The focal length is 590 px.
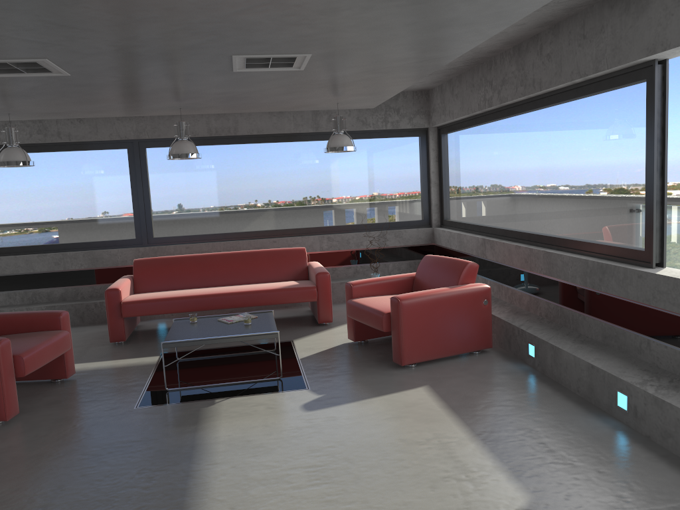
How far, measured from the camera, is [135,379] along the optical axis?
216 inches

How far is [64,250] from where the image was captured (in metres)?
8.15

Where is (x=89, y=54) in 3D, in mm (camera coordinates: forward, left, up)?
(3892, 1652, 1323)

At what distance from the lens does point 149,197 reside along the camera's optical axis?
8280 millimetres

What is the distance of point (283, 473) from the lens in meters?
3.53

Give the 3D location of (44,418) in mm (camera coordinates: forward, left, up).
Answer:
(4643, 2332, -1285)

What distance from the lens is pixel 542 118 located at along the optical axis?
5879 millimetres

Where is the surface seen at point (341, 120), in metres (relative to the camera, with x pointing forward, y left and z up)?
(6.90, -0.02, 1.58)

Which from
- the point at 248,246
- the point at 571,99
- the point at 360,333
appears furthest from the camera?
the point at 248,246

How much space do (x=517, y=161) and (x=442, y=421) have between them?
3.41 m

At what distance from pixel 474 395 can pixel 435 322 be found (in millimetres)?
937

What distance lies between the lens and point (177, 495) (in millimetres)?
3352

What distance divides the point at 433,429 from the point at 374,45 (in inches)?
105

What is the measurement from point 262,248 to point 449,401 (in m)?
4.61

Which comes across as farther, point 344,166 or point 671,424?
point 344,166

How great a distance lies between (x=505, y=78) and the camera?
6189mm

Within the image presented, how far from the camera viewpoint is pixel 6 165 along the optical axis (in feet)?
20.5

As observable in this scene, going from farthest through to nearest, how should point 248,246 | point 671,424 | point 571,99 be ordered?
point 248,246, point 571,99, point 671,424

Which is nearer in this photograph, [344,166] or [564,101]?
[564,101]

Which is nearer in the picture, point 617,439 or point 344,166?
point 617,439

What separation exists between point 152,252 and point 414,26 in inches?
227

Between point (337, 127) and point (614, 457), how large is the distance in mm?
4648

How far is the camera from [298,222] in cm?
872
